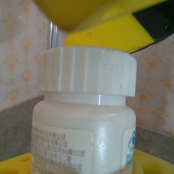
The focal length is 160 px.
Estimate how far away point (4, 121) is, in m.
0.49
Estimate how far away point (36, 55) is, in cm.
64.9
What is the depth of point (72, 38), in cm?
10.6
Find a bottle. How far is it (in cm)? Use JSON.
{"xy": [84, 141], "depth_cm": 5.3}
